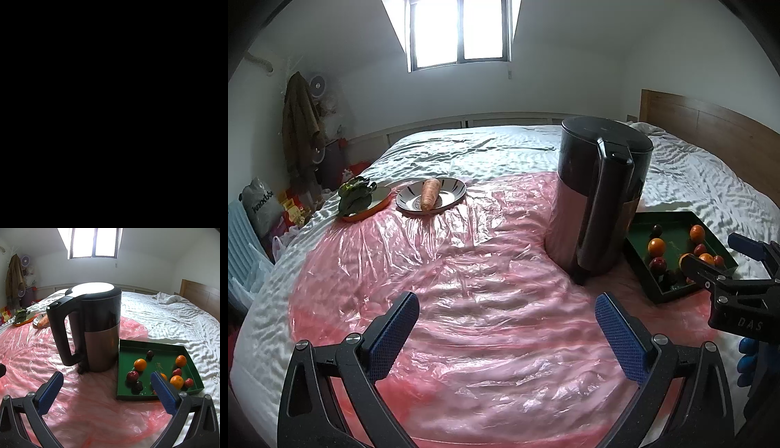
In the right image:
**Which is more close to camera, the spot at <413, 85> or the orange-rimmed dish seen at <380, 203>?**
the orange-rimmed dish seen at <380, 203>

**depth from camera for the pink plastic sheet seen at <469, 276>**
31.0 centimeters

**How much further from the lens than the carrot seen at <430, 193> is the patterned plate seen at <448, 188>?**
10.7 centimeters

